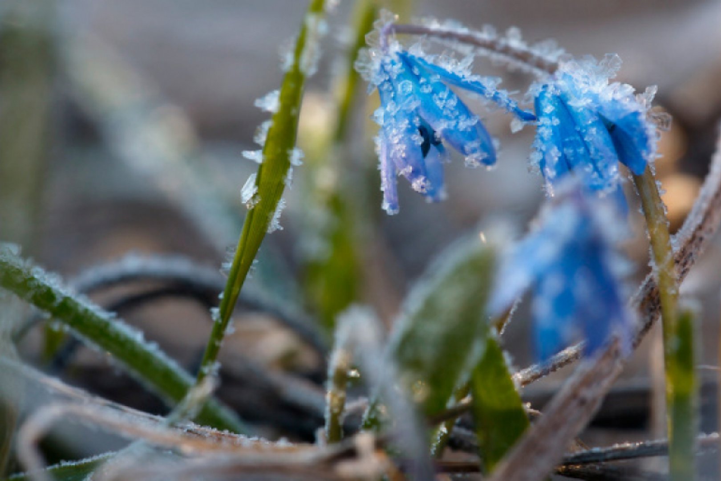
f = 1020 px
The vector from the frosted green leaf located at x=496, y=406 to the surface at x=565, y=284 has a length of 20 millimeters.
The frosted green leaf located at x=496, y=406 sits 107 millimeters from the camera.
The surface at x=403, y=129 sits 116 millimeters from the camera.
